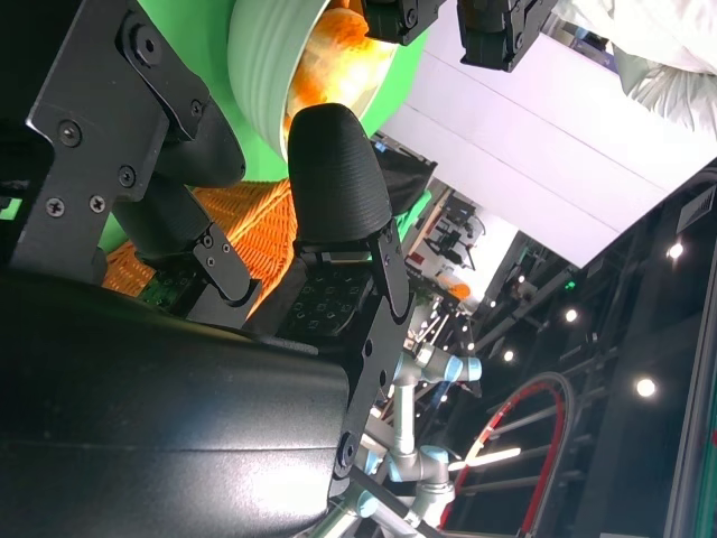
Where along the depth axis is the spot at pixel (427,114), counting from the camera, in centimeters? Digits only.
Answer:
284.4
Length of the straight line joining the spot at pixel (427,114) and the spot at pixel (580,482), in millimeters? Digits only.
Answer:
3469
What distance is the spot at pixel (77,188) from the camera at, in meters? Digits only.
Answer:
0.061
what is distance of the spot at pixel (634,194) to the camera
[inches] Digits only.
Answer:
95.8
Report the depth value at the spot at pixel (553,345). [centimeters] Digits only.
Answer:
567.0
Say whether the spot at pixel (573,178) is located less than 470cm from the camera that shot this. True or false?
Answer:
true
